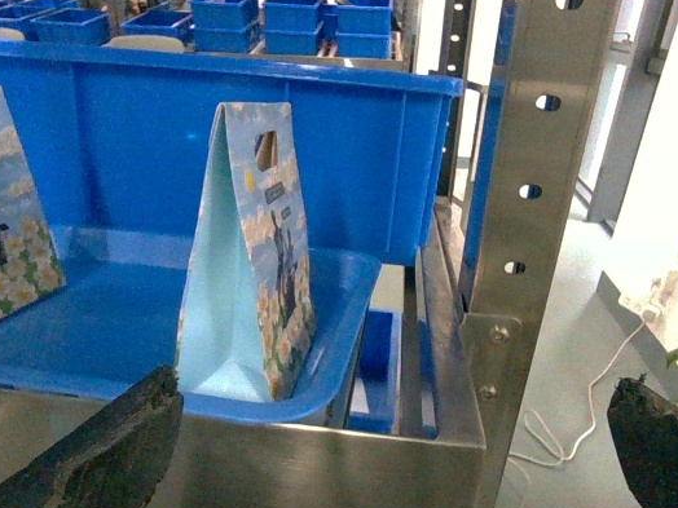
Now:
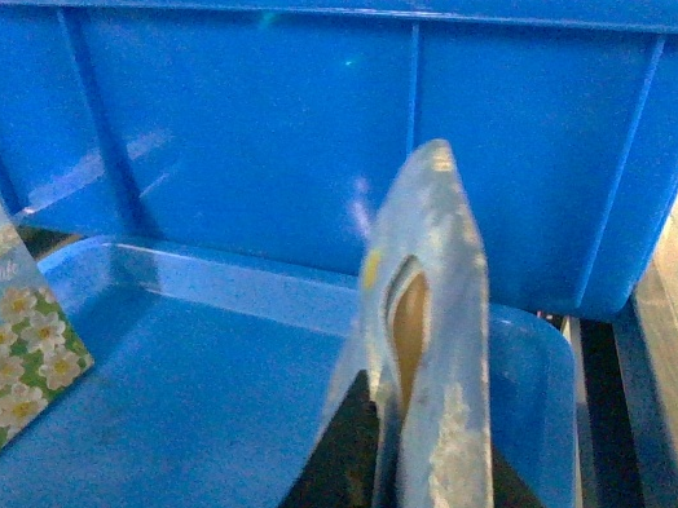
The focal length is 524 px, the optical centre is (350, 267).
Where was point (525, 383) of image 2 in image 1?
[355, 289]
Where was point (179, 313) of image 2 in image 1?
[124, 268]
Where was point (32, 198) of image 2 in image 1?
hidden
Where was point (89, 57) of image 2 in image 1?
[85, 94]
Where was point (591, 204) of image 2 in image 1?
[385, 185]
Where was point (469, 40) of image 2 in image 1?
[313, 91]
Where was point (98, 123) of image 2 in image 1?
[83, 136]
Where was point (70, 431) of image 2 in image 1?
[56, 310]
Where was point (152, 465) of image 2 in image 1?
[116, 323]
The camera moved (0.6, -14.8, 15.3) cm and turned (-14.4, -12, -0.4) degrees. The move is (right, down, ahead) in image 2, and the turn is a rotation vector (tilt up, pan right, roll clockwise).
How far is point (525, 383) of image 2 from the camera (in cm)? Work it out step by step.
Same point in image 1: (355, 289)
Lens distortion: small
Corrected for the turn = (355, 289) rotated by (14.4, 12, 0.4) degrees = (469, 154)
Parallax in y = 154 - 383 = -229 px
Pixels from centre = 154 - 267 = -113 px
Depth = (focal length · move down - pixels from centre · move ahead) / parallax = (524 · (-14.8) - (-113) · 15.3) / (-229) = (-7755.2 - (-1728.9)) / (-229) = -6026.3 / (-229) = 26.3 cm
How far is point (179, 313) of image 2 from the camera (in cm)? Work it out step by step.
Same point in image 1: (124, 268)
Lens distortion: small
Corrected for the turn = (124, 268) rotated by (14.4, 12, 0.4) degrees = (241, 136)
Parallax in y = 136 - 313 = -177 px
Pixels from centre = 136 - 267 = -131 px
Depth = (focal length · move down - pixels from centre · move ahead) / parallax = (524 · (-14.8) - (-131) · 15.3) / (-177) = (-7755.2 - (-2004.3)) / (-177) = -5750.9 / (-177) = 32.5 cm
